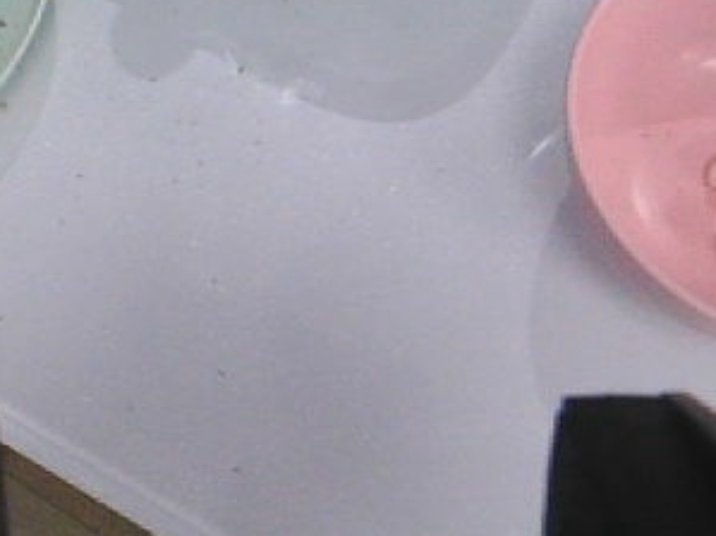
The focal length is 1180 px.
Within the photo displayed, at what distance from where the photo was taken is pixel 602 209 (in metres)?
0.328

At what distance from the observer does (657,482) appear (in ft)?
0.332

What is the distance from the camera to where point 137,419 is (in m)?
0.360

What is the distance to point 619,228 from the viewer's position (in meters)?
0.327

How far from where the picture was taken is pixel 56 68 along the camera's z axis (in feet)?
1.298

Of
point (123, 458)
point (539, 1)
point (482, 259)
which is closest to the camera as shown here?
point (123, 458)

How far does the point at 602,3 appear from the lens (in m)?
0.347

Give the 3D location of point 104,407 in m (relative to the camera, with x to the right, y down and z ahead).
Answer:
(-0.078, 0.043, 0.360)

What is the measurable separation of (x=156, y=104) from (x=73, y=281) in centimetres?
6.8

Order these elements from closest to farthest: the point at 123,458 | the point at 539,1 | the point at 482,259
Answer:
the point at 123,458
the point at 482,259
the point at 539,1

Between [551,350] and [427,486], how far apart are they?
0.058 metres

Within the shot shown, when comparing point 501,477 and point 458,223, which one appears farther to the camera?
point 458,223

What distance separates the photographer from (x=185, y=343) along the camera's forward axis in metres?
0.368

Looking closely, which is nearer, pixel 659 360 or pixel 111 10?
pixel 659 360

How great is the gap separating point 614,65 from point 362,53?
0.088 m

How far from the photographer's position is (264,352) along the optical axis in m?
0.369

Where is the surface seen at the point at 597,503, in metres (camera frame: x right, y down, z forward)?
(0.020, 0.020, 0.104)

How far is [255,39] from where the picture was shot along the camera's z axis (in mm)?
405

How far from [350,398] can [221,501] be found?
1.95 inches

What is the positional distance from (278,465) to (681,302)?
0.125 meters

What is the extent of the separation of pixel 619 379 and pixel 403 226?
0.264ft

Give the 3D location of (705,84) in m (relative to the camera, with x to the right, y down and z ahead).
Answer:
(0.111, -0.059, 0.390)
